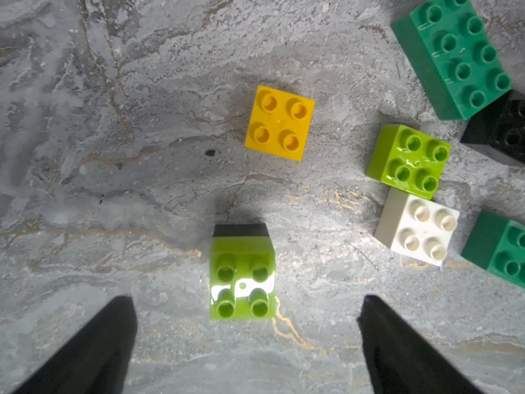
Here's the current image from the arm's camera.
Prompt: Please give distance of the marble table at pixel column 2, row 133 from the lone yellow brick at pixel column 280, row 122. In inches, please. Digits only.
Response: 6.2

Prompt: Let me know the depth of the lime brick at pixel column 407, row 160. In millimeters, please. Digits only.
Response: 157

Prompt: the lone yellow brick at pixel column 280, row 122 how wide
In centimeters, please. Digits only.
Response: 3.2

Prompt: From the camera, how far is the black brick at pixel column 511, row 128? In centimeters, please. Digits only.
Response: 15.5

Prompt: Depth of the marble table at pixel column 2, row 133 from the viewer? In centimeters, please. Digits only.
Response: 16.3

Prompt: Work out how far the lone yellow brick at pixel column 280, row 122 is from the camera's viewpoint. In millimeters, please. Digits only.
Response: 151

